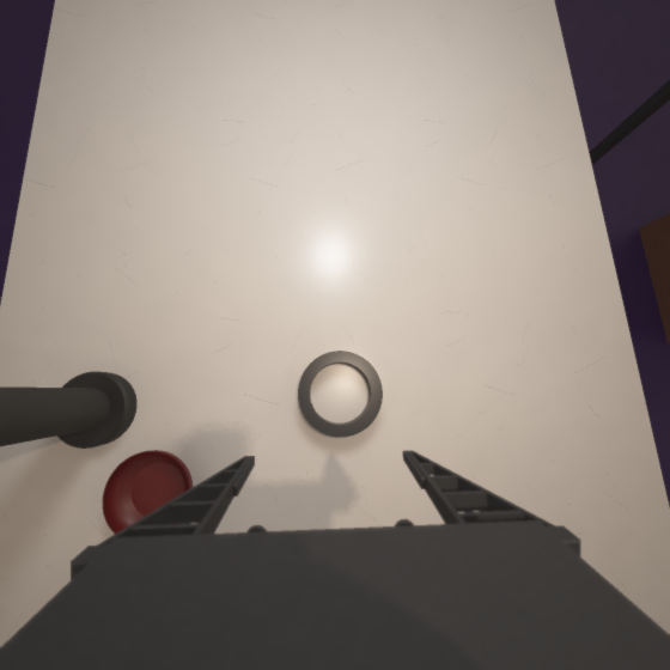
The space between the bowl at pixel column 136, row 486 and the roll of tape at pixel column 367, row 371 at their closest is 0.144 metres.
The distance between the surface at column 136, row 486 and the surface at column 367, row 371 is 0.308 metres.
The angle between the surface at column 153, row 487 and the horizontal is 0°.
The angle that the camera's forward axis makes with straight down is 11°.
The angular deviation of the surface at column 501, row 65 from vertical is 90°.
